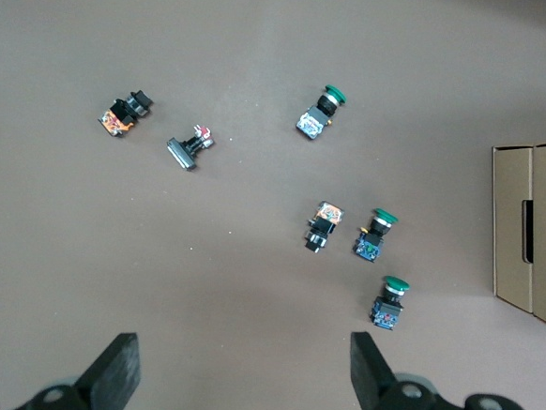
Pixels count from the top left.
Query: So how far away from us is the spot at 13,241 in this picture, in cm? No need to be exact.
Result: Looks like 57 cm.
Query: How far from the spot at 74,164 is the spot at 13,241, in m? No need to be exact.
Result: The distance is about 0.16 m.
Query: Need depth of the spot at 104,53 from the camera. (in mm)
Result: Around 548 mm.
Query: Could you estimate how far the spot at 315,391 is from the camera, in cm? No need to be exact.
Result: Somewhere near 60 cm.
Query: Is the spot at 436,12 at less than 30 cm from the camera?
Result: no
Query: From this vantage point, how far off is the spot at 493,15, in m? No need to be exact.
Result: About 0.55 m from the camera.
